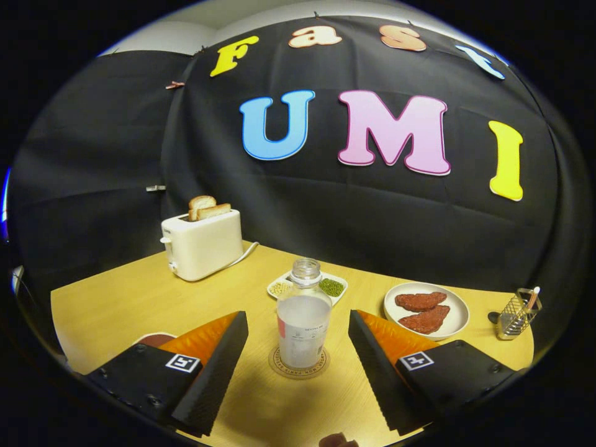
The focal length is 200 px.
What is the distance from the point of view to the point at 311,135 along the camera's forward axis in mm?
595

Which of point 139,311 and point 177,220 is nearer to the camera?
point 139,311

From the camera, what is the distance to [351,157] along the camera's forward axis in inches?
22.08

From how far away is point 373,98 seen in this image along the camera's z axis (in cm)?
47.8

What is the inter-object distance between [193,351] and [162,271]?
21.36 inches

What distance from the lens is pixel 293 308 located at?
0.165 meters

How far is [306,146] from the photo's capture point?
612mm

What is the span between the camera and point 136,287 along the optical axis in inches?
15.26

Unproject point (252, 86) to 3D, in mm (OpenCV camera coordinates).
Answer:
(-186, -644, 635)

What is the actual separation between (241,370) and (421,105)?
31.76 inches

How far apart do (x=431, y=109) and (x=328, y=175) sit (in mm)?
422

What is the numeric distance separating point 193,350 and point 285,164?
0.655 metres

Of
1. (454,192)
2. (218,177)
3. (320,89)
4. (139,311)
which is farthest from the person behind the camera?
(218,177)

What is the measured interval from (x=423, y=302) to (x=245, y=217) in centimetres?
68.1

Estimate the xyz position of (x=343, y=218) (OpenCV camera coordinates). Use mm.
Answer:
(139, -17, 617)

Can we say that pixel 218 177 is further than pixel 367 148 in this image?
Yes

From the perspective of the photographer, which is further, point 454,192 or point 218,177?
point 218,177

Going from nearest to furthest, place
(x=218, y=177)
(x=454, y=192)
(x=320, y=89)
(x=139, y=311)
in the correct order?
1. (x=139, y=311)
2. (x=454, y=192)
3. (x=320, y=89)
4. (x=218, y=177)

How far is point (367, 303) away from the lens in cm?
34.9

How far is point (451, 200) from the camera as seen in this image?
45.9 centimetres

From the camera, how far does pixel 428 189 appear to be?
0.484 metres

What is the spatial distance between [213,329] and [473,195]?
2.196 feet

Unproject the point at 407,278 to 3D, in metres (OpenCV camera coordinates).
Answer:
(0.351, 0.199, 0.562)
